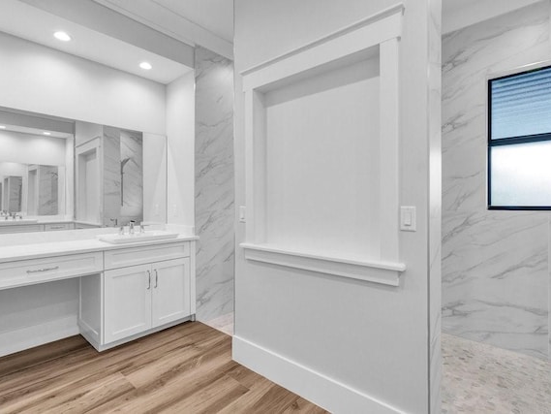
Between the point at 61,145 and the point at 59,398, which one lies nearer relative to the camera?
the point at 59,398

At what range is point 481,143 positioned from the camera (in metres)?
2.64

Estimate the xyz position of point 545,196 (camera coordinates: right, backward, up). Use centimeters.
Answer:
(217, -239, 9)

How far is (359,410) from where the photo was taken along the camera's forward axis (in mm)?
1710

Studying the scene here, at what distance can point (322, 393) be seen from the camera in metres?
1.88

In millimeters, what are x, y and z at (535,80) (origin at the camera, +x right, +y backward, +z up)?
(2123, -2431, 1029)

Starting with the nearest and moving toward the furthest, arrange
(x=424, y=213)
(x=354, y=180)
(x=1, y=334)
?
(x=424, y=213)
(x=354, y=180)
(x=1, y=334)

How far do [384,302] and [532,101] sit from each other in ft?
7.27

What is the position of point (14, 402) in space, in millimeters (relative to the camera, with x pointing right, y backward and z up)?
(-1642, -1974, -1231)

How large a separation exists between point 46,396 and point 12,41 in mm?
2732

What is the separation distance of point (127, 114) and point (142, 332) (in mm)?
2189

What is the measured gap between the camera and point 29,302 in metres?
2.69

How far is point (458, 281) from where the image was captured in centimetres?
276

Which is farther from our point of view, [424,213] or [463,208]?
[463,208]

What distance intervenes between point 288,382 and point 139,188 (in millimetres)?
2462

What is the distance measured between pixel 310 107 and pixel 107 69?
2.32 meters

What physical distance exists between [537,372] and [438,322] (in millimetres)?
1403

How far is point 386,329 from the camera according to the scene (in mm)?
1627

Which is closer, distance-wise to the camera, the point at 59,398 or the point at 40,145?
the point at 59,398

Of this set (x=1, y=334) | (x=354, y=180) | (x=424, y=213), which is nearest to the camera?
(x=424, y=213)

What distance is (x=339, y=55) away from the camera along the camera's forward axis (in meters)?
1.76

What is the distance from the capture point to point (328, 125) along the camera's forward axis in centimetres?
195

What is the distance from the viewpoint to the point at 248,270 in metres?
2.38
